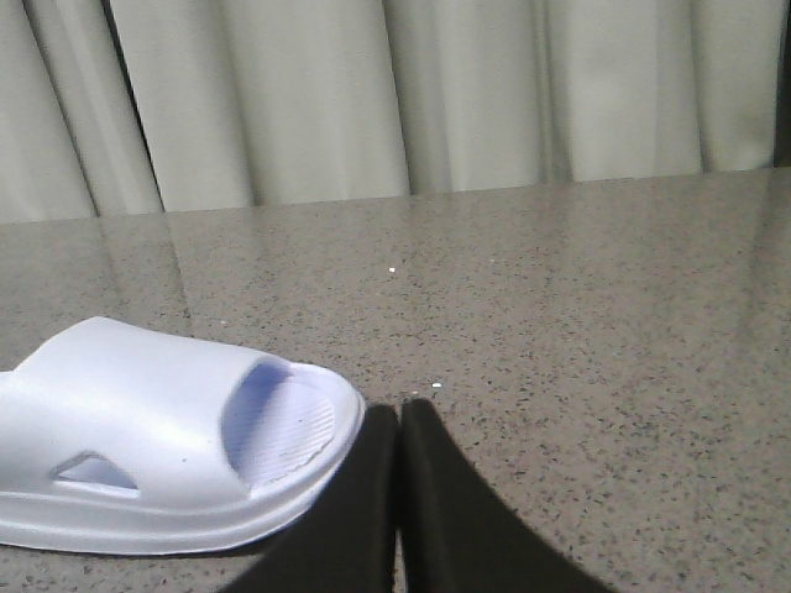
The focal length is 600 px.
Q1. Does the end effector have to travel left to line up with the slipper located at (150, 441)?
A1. Yes.

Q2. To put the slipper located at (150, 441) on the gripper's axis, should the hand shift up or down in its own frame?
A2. Down.

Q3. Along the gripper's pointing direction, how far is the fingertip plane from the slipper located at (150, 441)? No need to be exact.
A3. 8 cm.

